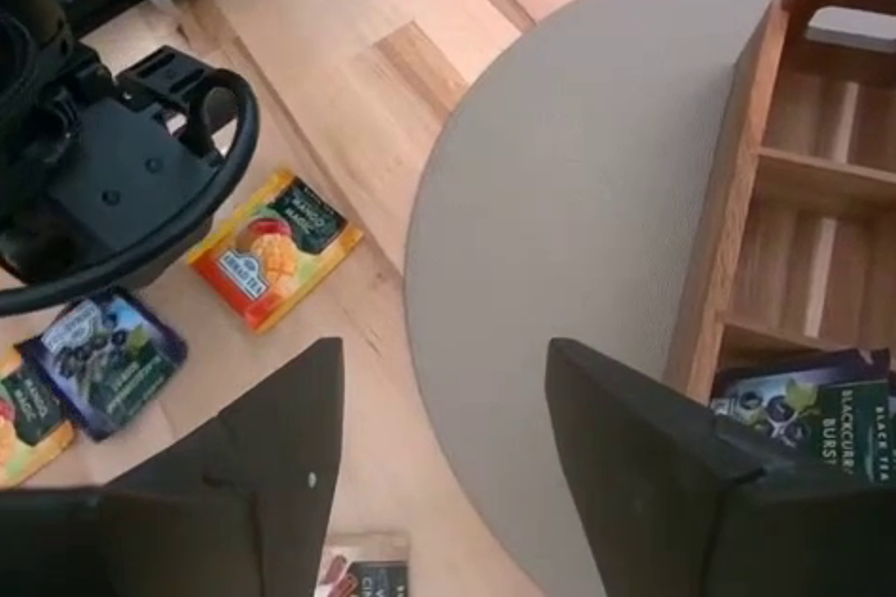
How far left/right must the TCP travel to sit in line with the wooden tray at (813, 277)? right 179 mm
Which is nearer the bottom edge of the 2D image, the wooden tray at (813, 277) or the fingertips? the fingertips
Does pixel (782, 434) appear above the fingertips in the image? no
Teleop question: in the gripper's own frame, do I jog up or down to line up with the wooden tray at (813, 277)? down
